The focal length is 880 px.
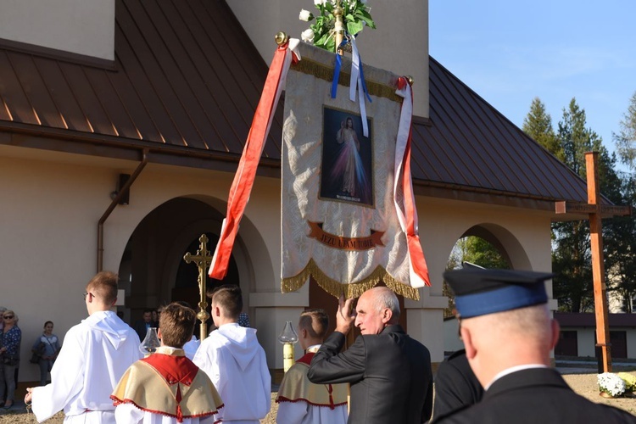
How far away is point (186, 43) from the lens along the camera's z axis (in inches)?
577

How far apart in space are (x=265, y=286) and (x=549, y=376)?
13.0m

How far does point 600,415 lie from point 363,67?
18.4 feet

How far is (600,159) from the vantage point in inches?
1781

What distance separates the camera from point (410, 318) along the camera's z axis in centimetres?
1723

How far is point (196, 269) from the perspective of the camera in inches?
696

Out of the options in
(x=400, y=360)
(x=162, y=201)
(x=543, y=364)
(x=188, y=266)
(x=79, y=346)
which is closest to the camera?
(x=543, y=364)

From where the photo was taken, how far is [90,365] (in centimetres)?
570

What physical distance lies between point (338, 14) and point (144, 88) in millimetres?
6138

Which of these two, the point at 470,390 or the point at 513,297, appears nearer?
the point at 513,297

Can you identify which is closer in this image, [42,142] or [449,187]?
[42,142]

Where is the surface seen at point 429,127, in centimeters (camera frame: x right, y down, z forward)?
(223, -168, 1752)

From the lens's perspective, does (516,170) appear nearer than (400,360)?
No

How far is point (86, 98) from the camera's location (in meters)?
12.1

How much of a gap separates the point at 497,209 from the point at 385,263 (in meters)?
11.7

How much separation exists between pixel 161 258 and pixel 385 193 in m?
11.2

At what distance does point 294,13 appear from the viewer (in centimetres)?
1600

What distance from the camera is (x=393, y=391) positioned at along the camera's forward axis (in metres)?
4.58

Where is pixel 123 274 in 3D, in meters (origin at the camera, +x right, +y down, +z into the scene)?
(-4.80, 1.54, 21.66)

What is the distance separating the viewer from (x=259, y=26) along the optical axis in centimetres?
1603

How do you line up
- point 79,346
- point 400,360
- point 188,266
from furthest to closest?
point 188,266 → point 79,346 → point 400,360

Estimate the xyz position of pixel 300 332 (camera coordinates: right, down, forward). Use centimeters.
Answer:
(-12, 84, 610)

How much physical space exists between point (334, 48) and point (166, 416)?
12.8 ft
